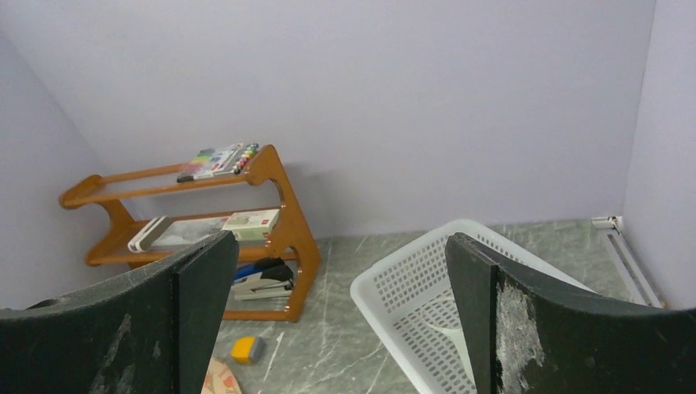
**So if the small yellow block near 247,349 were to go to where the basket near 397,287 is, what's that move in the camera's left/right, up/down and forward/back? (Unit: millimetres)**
272 right, then 118 up, then 18 back

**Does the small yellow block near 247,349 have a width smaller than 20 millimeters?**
no

